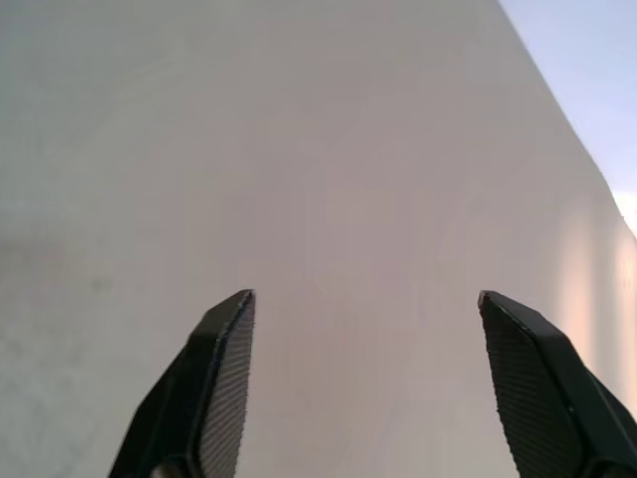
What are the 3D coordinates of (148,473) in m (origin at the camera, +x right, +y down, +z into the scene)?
(-0.024, 0.033, 0.060)

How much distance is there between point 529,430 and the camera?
77 mm

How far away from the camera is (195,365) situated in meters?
0.075

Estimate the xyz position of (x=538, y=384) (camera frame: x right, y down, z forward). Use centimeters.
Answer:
(3.8, 2.5, 7.5)

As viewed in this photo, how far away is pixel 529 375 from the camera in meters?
0.078

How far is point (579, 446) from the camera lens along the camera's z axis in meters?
0.063

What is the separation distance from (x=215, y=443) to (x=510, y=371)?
0.058m

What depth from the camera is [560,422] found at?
0.068 metres

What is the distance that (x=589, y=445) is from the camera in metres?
0.063

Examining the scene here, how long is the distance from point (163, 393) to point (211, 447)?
0.038 feet

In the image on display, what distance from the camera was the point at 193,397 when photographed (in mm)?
70

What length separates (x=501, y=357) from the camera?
92 mm

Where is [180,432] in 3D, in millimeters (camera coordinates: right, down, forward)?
(-21, 29, 65)

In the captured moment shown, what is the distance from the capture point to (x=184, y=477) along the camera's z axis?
63 mm

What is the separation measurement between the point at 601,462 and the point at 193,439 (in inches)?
2.33

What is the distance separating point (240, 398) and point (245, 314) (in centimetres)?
1.7
